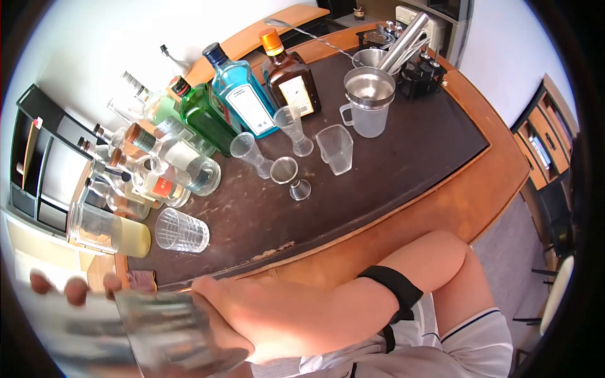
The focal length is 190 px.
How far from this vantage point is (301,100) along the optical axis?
1.189ft

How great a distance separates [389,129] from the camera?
0.343m

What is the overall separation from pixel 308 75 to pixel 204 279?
34.7 cm

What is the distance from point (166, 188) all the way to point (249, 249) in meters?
0.239

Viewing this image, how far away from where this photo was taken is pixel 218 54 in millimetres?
249

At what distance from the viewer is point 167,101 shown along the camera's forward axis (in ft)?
1.019

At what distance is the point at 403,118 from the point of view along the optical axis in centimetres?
34.2

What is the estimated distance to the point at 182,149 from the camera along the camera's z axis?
0.466m

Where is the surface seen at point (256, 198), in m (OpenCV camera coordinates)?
(-0.066, 0.033, 0.383)

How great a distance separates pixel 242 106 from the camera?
0.334 metres

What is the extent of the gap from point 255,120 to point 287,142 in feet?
0.276

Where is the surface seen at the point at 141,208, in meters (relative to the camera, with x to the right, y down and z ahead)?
(-0.464, 0.085, 0.472)

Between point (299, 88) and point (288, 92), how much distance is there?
0.024 m

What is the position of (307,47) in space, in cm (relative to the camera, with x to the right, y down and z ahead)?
(5.6, -42.0, 49.7)

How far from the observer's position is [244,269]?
33.0cm

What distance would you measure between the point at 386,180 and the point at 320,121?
0.189 metres

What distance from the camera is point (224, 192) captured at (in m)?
0.416
